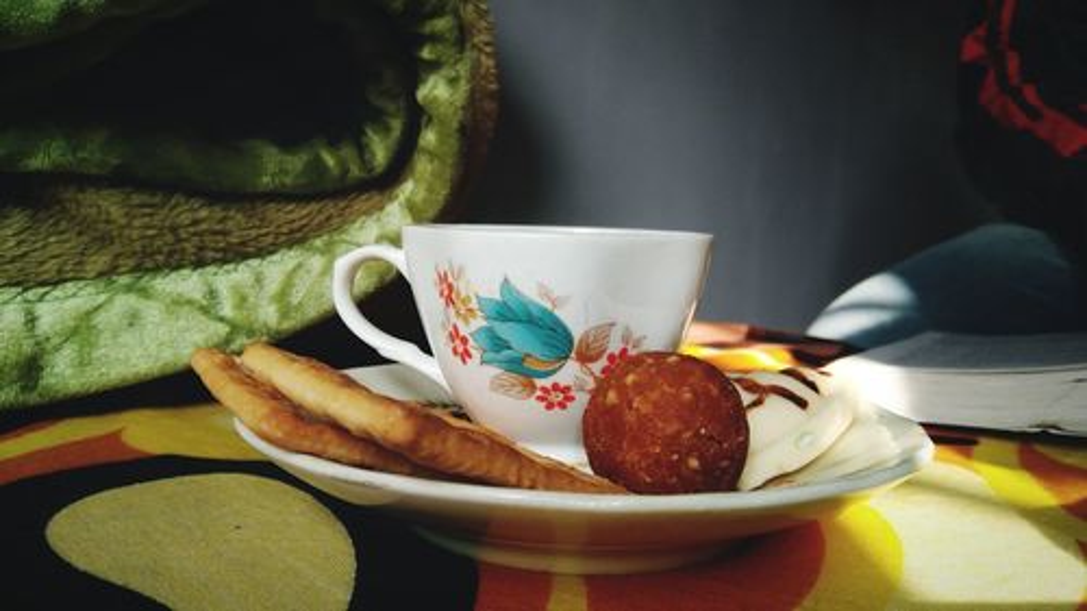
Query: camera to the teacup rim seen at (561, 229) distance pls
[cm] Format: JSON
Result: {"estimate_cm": 33.9}
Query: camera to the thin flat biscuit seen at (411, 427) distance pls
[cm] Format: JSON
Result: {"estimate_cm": 22.1}
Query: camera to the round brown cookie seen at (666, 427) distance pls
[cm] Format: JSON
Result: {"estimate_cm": 25.4}
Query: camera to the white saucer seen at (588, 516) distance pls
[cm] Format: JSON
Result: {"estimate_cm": 20.8}
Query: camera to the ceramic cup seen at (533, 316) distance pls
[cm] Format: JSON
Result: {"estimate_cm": 29.3}
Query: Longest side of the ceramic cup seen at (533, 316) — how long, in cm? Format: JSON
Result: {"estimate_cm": 9.4}
